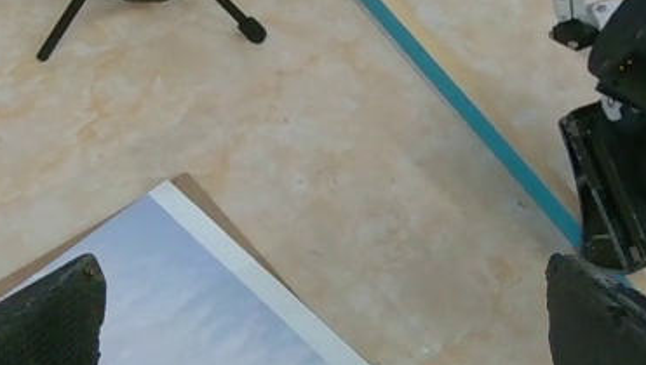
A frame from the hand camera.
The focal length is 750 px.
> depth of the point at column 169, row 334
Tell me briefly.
Close to 447 mm.
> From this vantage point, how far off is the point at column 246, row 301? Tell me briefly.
465 mm or so.
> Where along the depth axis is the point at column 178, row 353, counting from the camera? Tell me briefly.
441 mm, roughly.
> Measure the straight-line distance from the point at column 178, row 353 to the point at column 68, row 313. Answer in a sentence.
My estimate is 327 mm.
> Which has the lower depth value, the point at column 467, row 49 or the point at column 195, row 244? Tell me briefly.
Should be the point at column 195, row 244.
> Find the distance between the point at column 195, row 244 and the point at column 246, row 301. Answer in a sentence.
The distance is about 52 mm.
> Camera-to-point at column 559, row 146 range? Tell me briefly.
Looks like 574 mm.
